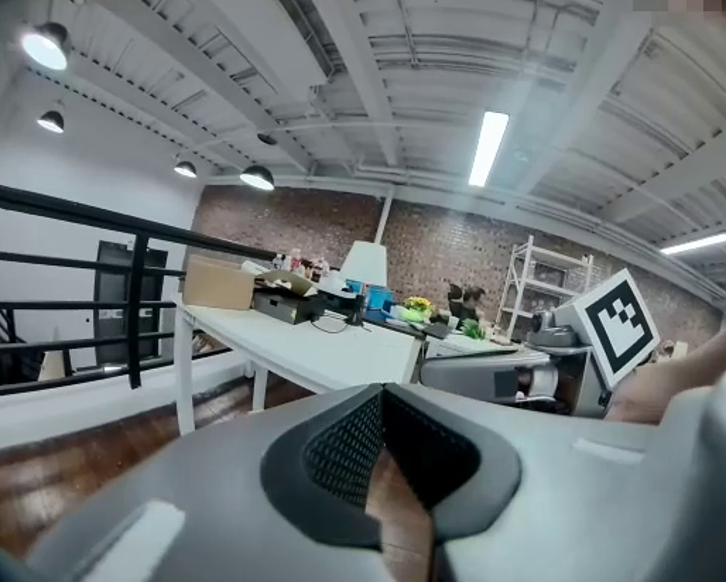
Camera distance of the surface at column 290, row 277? Roughly 0.75 m from the viewpoint.
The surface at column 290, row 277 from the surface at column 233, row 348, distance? About 0.31 m apart.
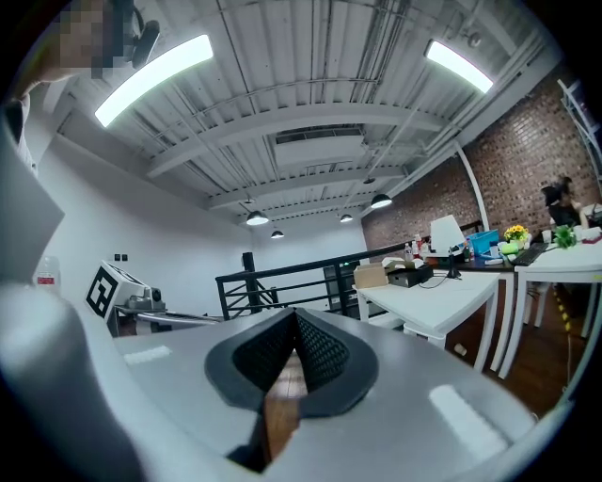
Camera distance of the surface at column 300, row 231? Roughly 6.09 m from the viewpoint.
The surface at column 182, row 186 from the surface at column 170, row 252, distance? About 1.45 m apart.
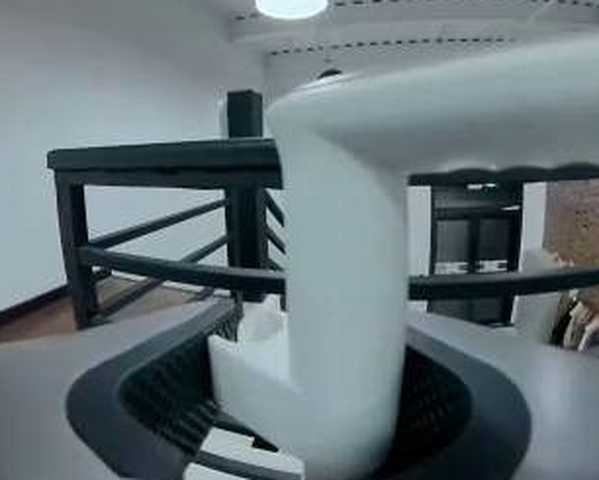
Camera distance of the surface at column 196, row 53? Roughly 2.89 m from the viewpoint.
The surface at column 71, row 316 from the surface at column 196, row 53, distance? About 2.95 m apart.
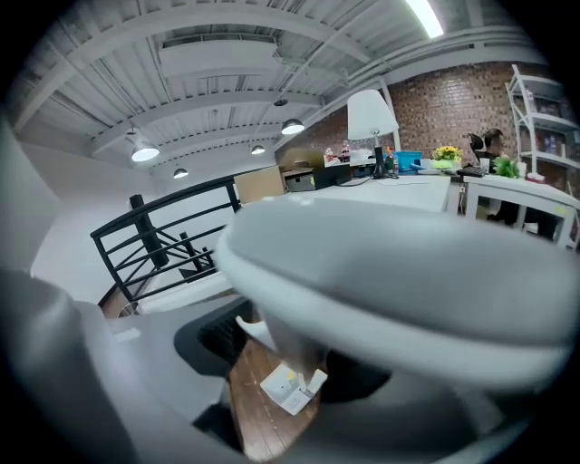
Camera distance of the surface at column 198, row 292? Roughly 1.13 m from the viewpoint.
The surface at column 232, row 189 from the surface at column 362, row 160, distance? About 1.05 m apart.
